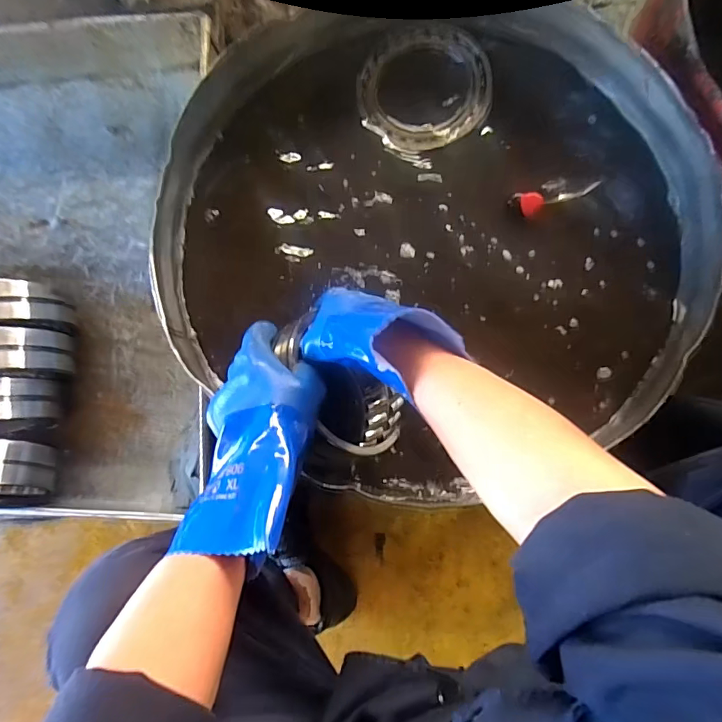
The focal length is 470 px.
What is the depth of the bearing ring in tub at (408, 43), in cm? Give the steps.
Edges: (356, 88), (493, 88)
Real size ≈ 16.5 cm
Apparent size = 493 − 356 = 137 px
Distance from the camera = focal length × real size / apparent size = 470 × 16.5 / 137 = 56.6 cm
